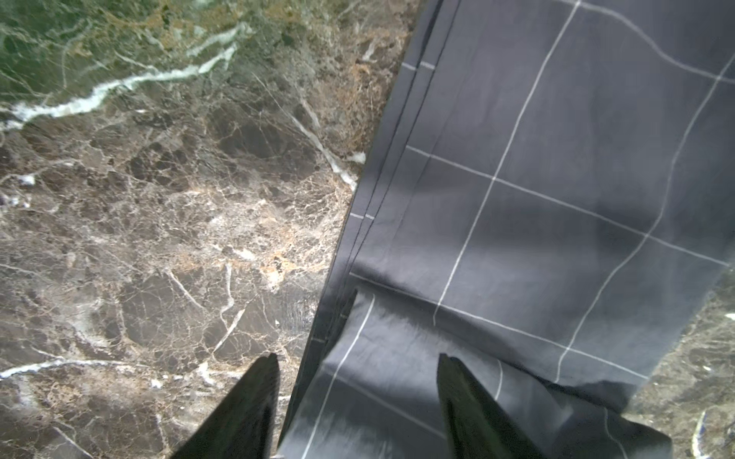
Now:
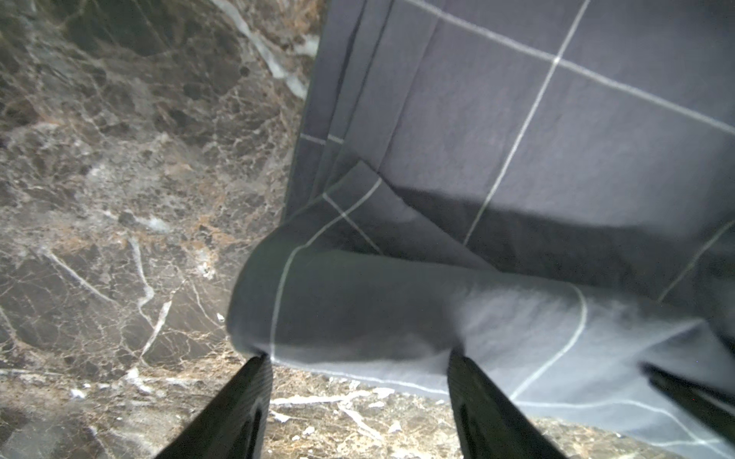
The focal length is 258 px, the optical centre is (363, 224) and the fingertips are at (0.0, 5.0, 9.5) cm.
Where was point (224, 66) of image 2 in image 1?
[305, 165]
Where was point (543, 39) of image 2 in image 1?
[486, 165]
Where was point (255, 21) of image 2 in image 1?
[326, 143]
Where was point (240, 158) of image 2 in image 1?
[308, 215]
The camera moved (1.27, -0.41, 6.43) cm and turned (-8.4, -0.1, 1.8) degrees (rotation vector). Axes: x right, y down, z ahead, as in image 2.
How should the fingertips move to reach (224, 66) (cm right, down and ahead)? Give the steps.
Same point in image 1: (305, 165)
Lens distortion: small
Without the rotation = (305, 165) rotated by (8.4, 0.1, -1.8) degrees = (300, 126)
Shift in x = 300 - 224 = 76 px
Pixels from centre = 300 - 363 = -63 px
Depth = (focal length × move right - pixels from centre × move ahead) / shift = (258 × 1.27 - (-63) × 6.43) / 76 = (327.66 - (-405.09)) / 76 = 732.75 / 76 = 9.6 cm
Right of the camera ≈ -5.2 cm
Down from the camera ≈ -5.5 cm
Offset = (right, down, depth) - fingertips = (-5.2, -5.5, 9.6) - (0.0, 5.0, 9.5) = (-5.2, -10.5, 0.1) cm
Would the fingertips close on that exact spot? no
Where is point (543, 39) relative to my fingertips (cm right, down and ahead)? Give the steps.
Same point in image 1: (486, 165)
Lens distortion: small
Without the rotation = (486, 165) rotated by (8.4, 0.1, -1.8) degrees = (490, 119)
Shift in y = 119 - 39 = 80 px
Pixels from centre = 119 - 224 = -105 px
Depth = (focal length × move down - pixels from centre × move ahead) / shift = (258 × (-0.41) - (-105) × 6.43) / 80 = (-105.78 - (-675.15)) / 80 = 569.37 / 80 = 7.1 cm
Right of the camera ≈ 5.0 cm
Down from the camera ≈ -4.8 cm
Offset = (right, down, depth) - fingertips = (5.0, -4.8, 7.1) - (0.0, 5.0, 9.5) = (5.0, -9.8, -2.4) cm
Would the fingertips close on that exact spot? no
